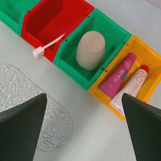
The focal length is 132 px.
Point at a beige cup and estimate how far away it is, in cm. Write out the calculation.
Position in the image: (90, 50)
Edges: (78, 44), (103, 56)
Size in the image = sqrt((103 - 78)^2 + (56 - 44)^2) = 28 px
Actual size ≈ 6.6 cm
Depth = focal length * actual size / size in the image = 132 * 6.6 / 28 = 31.1 cm
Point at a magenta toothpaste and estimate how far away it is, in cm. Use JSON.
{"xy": [117, 75], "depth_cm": 33.7}
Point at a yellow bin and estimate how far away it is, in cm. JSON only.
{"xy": [157, 60], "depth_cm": 32.9}
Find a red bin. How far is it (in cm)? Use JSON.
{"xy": [74, 15], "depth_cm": 41.0}
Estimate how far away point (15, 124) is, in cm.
8.4
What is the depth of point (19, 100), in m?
0.353
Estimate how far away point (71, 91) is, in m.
0.369
